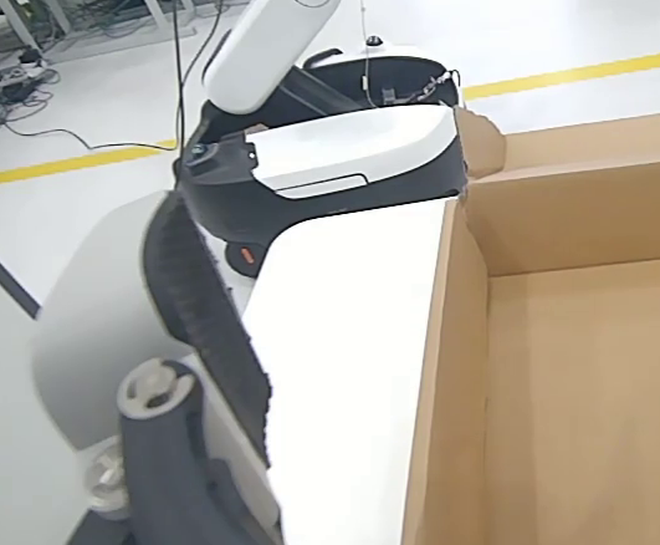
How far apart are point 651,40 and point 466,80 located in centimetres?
68.5

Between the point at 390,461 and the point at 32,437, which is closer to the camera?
the point at 390,461

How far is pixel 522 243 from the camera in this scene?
0.359 m

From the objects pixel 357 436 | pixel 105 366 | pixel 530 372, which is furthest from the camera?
pixel 357 436

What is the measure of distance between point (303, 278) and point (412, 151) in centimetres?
89.7

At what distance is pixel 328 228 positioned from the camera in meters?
0.483

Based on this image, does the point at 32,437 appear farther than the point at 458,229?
Yes

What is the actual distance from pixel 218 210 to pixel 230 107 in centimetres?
24.1

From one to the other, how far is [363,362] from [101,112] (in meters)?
2.752

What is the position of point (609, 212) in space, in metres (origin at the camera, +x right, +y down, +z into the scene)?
(0.166, -0.035, 0.332)

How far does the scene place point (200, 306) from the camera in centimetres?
10.6

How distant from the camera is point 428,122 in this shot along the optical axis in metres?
1.319

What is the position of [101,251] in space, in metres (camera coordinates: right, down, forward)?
(-0.034, -0.003, 0.100)

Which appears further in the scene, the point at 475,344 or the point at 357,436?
the point at 357,436

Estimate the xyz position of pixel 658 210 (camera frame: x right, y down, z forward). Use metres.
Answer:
(0.194, -0.036, 0.322)

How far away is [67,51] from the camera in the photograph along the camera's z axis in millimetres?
3628

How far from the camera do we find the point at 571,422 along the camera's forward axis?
0.932 feet

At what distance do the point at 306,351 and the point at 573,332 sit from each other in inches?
6.68

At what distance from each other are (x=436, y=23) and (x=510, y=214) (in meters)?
2.387

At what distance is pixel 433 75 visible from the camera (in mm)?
1550

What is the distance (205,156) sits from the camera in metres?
1.424

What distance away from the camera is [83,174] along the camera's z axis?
7.917ft

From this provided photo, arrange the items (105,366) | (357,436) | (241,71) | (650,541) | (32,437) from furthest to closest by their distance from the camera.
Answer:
1. (241,71)
2. (32,437)
3. (357,436)
4. (650,541)
5. (105,366)
